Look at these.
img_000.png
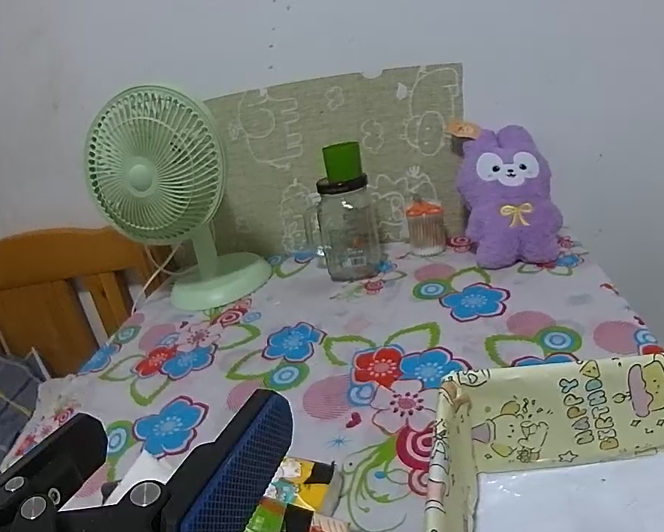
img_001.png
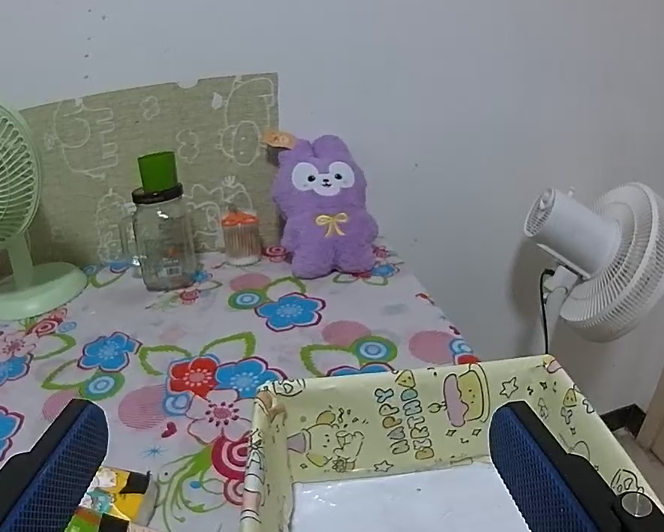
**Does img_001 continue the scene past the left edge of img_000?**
no

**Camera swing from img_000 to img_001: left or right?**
right

